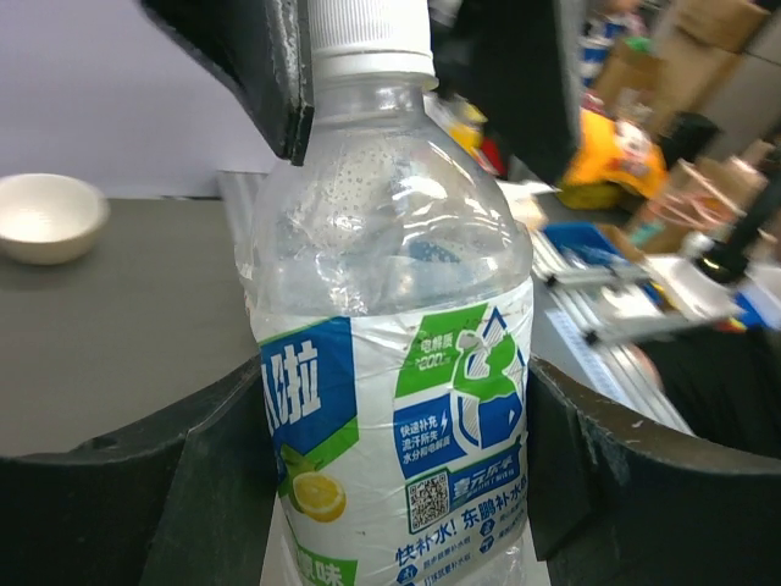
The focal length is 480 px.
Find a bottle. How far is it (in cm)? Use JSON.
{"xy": [392, 296], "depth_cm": 8.6}
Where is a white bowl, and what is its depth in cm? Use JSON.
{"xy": [53, 214], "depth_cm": 55.7}
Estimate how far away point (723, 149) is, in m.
3.52
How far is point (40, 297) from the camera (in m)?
0.52
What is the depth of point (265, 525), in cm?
11.4
